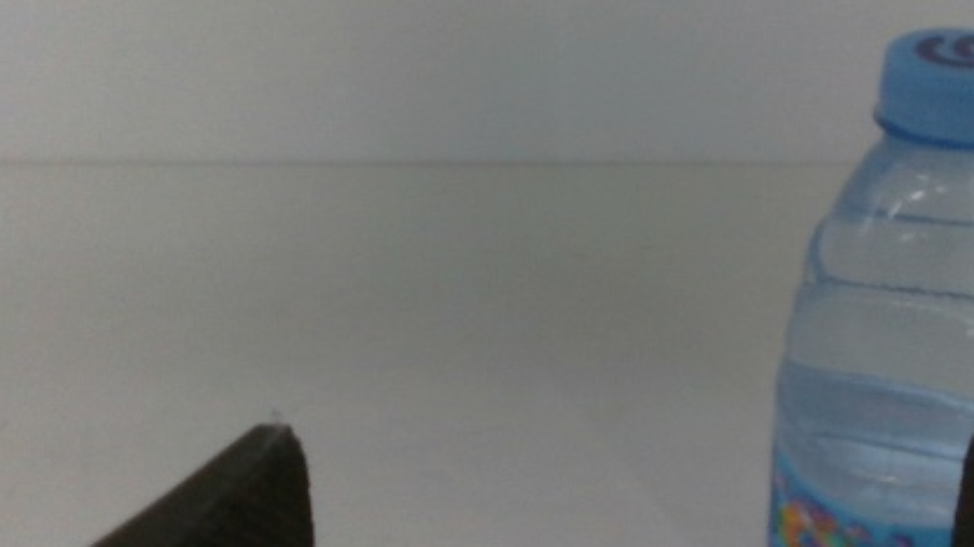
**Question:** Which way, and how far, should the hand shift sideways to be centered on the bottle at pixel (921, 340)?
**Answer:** Best guess: 6.8 cm to the right.

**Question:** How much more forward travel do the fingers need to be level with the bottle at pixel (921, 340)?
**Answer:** The bottle at pixel (921, 340): 10.7 cm.

